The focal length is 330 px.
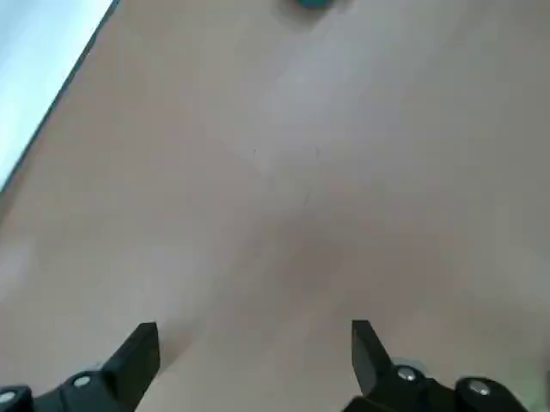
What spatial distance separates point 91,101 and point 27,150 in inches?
5.75

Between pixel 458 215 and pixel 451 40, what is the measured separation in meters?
0.259

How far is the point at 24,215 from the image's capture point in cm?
57.8

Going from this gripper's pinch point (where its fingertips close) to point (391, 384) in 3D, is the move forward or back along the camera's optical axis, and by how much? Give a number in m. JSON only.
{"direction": "back", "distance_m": 0.062}

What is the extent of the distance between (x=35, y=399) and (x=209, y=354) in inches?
21.89

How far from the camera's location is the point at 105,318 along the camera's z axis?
23.85 inches

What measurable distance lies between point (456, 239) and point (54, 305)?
713 mm

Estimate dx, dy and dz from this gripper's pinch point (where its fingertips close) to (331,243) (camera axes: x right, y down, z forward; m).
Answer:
(0.099, 0.004, 0.391)

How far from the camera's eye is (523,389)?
22.39 inches

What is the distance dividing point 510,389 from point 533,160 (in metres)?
0.392

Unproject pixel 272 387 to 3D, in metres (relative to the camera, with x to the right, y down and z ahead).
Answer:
(-0.006, 0.333, 0.611)

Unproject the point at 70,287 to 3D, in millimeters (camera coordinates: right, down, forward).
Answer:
(-374, 146, 598)

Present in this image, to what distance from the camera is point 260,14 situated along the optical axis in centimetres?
48.3

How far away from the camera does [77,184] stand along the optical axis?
56.0cm

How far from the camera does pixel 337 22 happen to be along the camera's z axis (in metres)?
0.478

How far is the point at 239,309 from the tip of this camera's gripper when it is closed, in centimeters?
45.0

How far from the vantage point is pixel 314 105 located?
50.4 centimetres

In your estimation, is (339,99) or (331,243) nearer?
(339,99)

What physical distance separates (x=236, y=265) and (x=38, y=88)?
432 millimetres

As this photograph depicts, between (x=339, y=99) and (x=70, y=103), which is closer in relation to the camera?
(x=339, y=99)

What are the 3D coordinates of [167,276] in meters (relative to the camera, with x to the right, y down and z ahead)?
(-0.191, 0.122, 0.581)

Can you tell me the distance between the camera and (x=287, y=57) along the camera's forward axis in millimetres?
493

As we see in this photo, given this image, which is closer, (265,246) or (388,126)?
(388,126)

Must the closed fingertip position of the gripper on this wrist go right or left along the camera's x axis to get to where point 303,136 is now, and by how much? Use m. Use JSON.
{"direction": "right", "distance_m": 0.051}

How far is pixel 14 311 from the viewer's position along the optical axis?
0.616 metres
